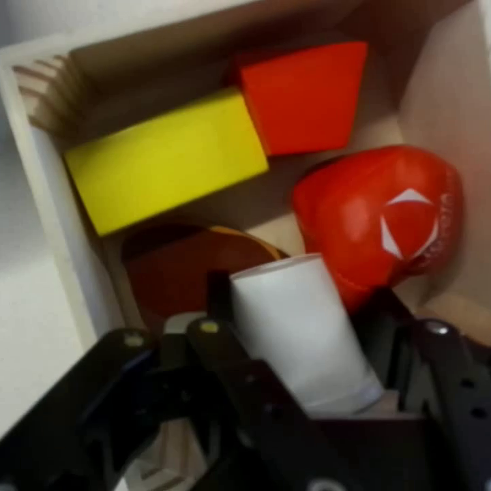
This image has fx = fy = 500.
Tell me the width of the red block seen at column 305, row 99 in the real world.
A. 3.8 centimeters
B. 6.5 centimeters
A
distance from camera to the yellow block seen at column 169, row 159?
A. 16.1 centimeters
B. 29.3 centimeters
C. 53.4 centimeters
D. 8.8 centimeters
A
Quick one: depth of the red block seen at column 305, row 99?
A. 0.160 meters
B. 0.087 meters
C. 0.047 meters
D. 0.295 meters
A
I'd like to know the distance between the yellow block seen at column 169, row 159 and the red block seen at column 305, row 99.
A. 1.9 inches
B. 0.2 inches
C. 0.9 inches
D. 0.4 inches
A
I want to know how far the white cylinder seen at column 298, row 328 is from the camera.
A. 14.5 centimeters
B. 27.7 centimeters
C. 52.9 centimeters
A
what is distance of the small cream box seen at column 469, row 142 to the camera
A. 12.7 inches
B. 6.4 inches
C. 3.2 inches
B
